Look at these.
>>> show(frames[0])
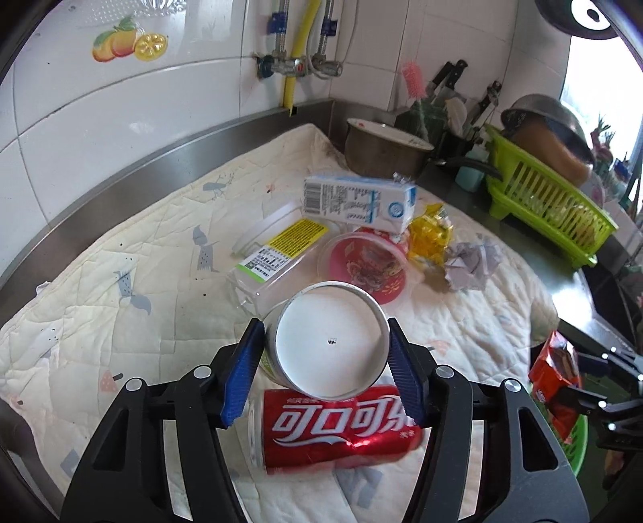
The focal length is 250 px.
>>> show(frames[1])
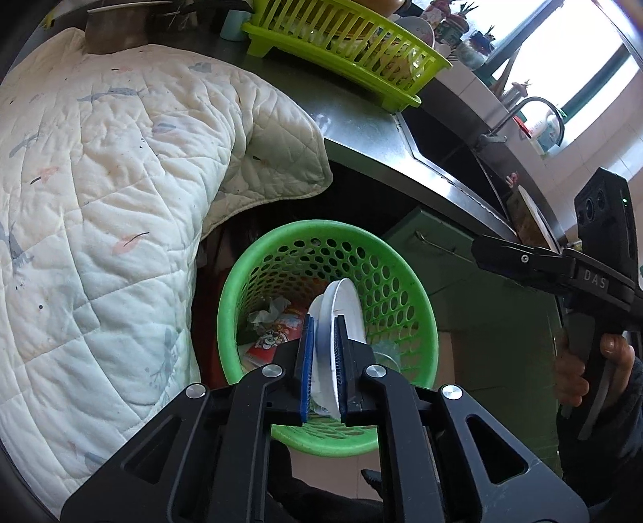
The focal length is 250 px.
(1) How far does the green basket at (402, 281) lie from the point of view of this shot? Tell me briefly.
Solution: That's 33.6 cm.
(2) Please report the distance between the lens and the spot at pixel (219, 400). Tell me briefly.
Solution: Maybe 6.6 cm.
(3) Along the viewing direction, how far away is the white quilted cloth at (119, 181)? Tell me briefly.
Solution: About 12.9 cm from the camera.
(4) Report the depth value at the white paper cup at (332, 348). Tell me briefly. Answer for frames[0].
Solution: Depth: 9.8 cm.
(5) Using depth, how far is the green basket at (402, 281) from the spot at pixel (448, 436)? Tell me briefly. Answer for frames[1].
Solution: 29.9 cm
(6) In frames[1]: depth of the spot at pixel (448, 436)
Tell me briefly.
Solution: The depth is 4.7 cm.
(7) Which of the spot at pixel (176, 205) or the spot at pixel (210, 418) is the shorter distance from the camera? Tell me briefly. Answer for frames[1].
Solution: The spot at pixel (210, 418) is closer.
